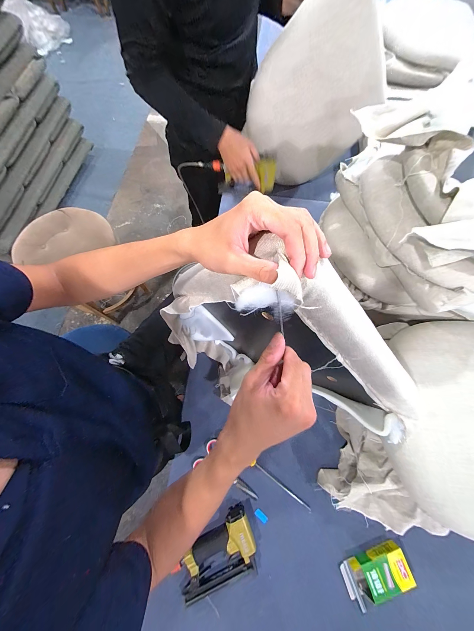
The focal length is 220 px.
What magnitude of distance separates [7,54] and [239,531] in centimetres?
257.6

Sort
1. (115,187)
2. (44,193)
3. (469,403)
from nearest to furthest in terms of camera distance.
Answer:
(469,403)
(44,193)
(115,187)

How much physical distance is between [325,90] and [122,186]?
6.146 ft

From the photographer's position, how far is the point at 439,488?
0.420 meters

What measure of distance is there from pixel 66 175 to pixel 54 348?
6.894ft

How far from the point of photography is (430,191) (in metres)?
0.410

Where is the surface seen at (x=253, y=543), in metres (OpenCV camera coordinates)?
(0.039, 0.549, 0.534)

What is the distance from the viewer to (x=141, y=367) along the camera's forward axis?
22.17 inches

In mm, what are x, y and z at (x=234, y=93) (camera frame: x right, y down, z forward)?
(-9, -680, 679)

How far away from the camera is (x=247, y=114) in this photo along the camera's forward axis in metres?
0.700

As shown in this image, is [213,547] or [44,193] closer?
[213,547]

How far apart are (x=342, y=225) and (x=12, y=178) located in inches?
76.47

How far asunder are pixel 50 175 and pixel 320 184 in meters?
1.873

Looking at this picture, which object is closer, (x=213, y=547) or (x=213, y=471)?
(x=213, y=471)

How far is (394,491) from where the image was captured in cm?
48.6

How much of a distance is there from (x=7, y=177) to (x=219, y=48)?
155.6 cm

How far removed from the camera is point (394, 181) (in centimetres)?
49.3

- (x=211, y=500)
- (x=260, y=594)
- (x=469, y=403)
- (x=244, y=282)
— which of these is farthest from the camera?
(x=260, y=594)

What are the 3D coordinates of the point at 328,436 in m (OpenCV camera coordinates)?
(0.271, 0.359, 0.656)

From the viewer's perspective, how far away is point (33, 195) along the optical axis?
1.492 metres

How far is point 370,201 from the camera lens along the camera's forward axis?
520 mm

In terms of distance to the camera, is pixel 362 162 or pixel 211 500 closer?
pixel 211 500

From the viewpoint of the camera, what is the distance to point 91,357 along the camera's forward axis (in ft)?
1.208
